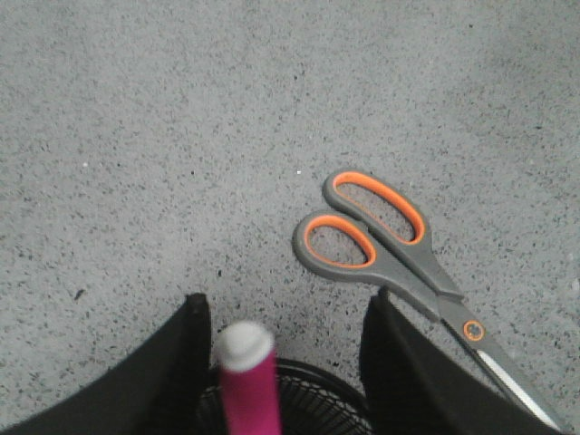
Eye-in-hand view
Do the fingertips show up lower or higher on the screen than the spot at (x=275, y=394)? higher
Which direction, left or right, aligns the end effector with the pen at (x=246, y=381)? left
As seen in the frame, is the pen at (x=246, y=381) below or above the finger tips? below
